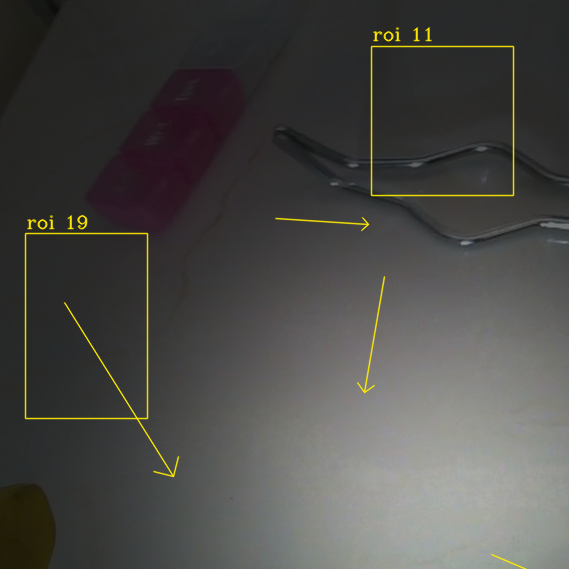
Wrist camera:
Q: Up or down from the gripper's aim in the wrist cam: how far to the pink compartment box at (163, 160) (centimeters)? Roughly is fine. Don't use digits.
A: Up three centimetres
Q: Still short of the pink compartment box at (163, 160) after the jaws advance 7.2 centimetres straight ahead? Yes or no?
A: Yes
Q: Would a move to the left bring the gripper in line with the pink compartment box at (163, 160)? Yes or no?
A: Yes
